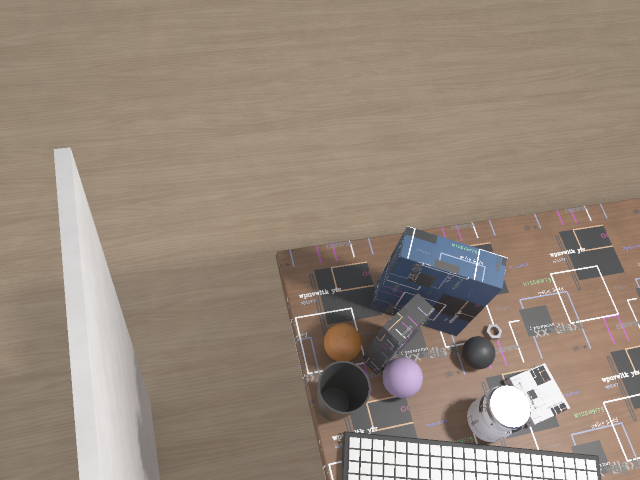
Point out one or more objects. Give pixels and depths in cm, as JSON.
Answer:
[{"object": "ball", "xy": [478, 352], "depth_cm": 115.0}, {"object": "box", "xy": [397, 333], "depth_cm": 102.1}]

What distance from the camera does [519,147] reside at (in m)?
2.643

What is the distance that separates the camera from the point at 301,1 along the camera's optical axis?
2832mm

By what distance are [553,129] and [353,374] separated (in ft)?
6.448

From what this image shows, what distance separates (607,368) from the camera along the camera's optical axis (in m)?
1.230

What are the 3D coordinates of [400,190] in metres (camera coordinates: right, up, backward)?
(0.293, 0.180, -2.472)

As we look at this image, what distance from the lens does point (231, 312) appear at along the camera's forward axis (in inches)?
85.27

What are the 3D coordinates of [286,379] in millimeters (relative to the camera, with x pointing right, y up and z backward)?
(-103, -430, -2092)

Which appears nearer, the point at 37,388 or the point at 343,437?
the point at 343,437

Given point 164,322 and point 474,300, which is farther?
point 164,322

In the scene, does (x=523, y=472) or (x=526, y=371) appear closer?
(x=523, y=472)

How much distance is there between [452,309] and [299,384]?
105.6 centimetres

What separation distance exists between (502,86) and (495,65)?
11.0 cm

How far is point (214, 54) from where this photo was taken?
2.636 m

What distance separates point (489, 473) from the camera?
1099 mm

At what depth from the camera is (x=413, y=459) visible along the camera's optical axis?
108.9 centimetres

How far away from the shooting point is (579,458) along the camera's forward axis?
1.132 m

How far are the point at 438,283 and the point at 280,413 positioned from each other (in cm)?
112.0
